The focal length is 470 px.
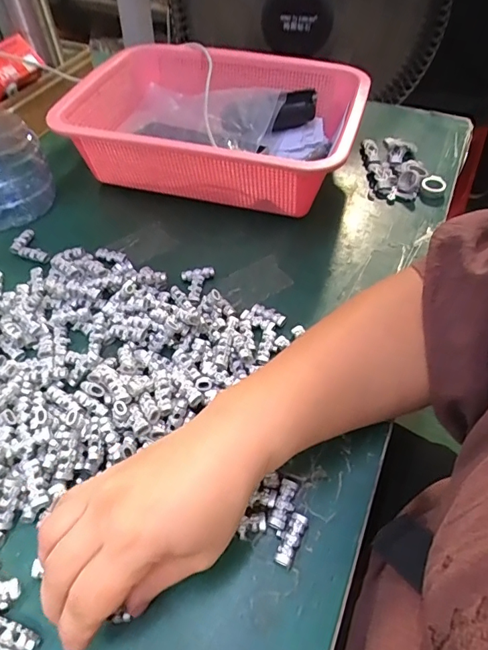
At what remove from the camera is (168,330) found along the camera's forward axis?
359 mm

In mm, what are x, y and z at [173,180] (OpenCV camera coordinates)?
(-71, -146, 469)

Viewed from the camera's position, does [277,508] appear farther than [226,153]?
No

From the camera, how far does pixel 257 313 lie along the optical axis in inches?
15.35

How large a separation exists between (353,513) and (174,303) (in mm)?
216

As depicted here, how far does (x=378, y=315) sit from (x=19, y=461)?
10.03 inches

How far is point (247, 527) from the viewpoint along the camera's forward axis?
11.08 inches

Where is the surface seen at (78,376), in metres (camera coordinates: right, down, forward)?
(-0.125, 0.039, 0.350)

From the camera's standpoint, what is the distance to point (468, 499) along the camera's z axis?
0.760 feet

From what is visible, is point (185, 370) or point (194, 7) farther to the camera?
point (194, 7)

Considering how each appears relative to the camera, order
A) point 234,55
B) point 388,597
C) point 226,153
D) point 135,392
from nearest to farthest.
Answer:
point 388,597
point 135,392
point 226,153
point 234,55

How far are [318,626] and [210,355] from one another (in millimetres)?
188

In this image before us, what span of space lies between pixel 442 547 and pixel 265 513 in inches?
4.01

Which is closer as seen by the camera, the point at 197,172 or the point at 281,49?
the point at 197,172

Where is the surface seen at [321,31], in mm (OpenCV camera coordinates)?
(99, -374, 593)

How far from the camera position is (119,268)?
1.367 feet

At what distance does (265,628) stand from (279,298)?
249 mm

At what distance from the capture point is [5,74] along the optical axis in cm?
49.9

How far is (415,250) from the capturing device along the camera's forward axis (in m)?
0.45

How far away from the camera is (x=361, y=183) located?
0.51m

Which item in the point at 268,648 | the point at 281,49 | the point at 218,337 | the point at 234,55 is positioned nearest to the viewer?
the point at 268,648

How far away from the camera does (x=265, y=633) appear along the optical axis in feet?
0.83

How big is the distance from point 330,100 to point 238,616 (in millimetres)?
499
